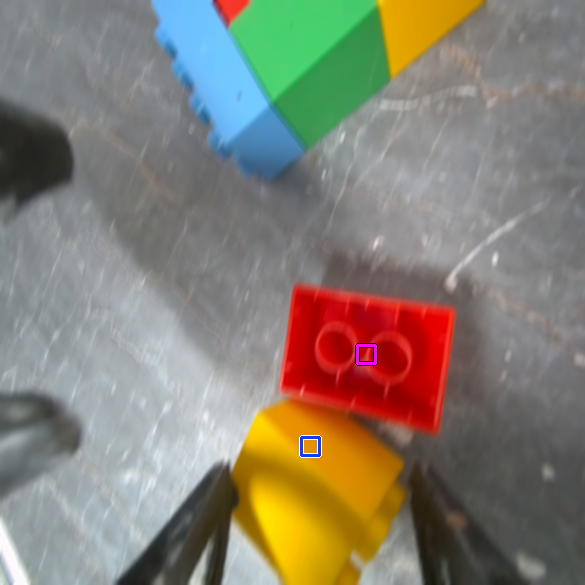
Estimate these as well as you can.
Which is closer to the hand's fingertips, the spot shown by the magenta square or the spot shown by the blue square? the spot shown by the blue square
